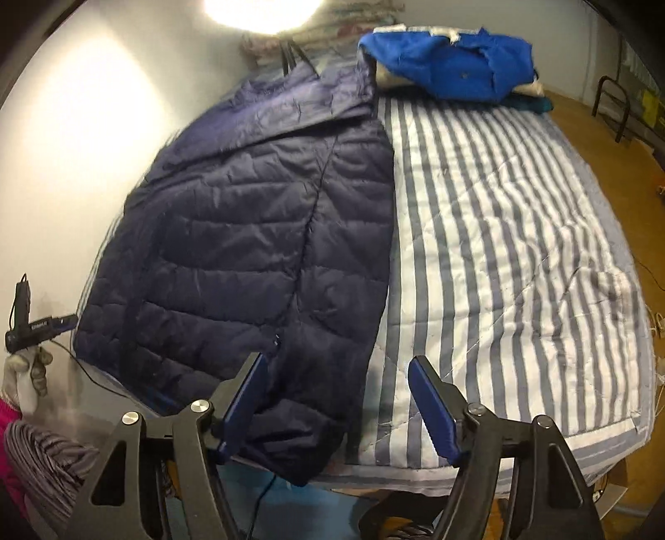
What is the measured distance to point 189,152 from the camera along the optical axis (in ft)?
1.31

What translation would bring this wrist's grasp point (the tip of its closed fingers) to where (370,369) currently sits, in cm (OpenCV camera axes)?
(2.6, 2.3, 4.4)

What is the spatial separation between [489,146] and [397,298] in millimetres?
238

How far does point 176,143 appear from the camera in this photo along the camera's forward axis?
47.1 cm

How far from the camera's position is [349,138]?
0.27m

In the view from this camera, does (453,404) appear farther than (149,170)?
No

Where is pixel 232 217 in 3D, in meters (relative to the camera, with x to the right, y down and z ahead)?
(-0.110, -0.075, 0.259)

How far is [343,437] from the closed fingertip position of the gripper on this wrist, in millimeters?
63

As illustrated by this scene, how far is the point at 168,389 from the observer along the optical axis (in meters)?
0.19

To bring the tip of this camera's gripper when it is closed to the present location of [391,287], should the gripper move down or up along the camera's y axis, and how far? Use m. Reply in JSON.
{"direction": "up", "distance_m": 0.035}

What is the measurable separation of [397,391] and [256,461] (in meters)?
0.11

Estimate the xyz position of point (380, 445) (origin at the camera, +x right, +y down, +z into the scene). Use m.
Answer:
(0.032, 0.107, 0.146)

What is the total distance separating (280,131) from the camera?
0.32 metres

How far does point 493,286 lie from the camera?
17.2cm

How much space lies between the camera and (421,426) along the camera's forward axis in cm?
14.5

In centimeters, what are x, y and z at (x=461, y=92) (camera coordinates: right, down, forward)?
(19.2, -28.7, 26.0)

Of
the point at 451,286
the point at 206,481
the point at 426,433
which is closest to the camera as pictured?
the point at 206,481

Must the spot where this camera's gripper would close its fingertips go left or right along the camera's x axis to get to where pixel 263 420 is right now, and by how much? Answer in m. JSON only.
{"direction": "left", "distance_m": 0.048}

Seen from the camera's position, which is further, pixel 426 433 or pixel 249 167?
pixel 249 167

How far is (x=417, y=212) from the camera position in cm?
22.3

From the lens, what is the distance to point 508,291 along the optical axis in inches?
6.54

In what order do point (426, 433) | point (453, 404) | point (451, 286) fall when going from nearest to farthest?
point (453, 404) → point (426, 433) → point (451, 286)

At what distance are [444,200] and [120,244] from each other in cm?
50.4

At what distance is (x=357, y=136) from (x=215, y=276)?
8.81 inches

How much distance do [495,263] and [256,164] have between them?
0.29 m

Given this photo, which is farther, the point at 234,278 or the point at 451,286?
the point at 234,278

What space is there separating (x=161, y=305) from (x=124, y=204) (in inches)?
16.68
